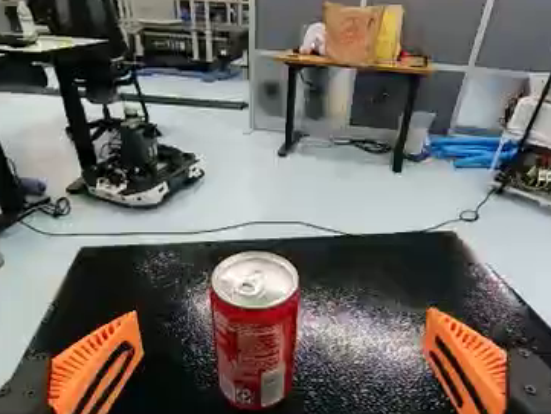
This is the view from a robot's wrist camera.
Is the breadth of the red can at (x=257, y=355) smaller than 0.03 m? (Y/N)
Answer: N
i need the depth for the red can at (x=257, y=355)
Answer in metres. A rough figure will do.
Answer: 0.23
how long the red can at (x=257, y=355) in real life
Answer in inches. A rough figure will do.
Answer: 4
